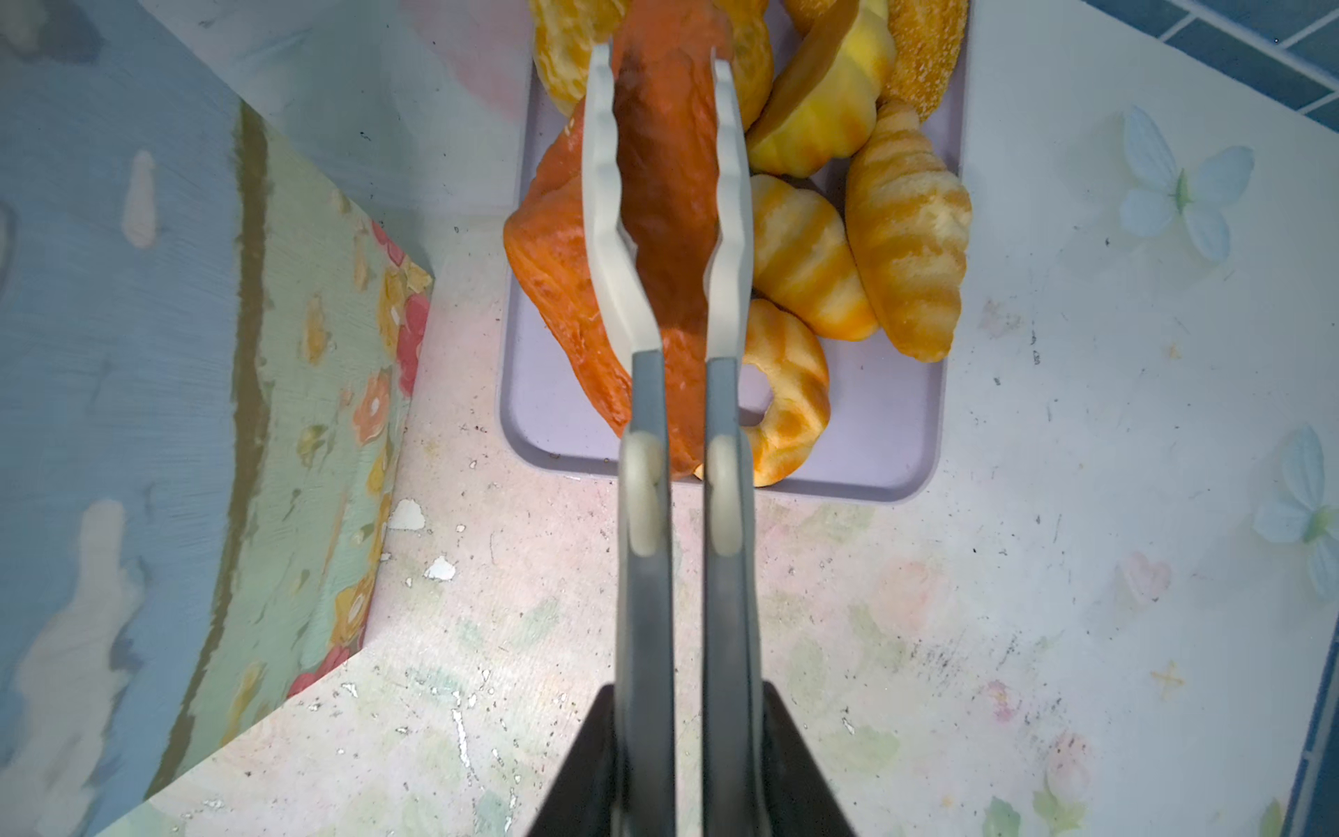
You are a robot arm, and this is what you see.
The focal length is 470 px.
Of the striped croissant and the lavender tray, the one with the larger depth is the lavender tray.
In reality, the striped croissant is 2.5 inches wide.
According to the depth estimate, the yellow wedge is 9.3 inches from the camera.
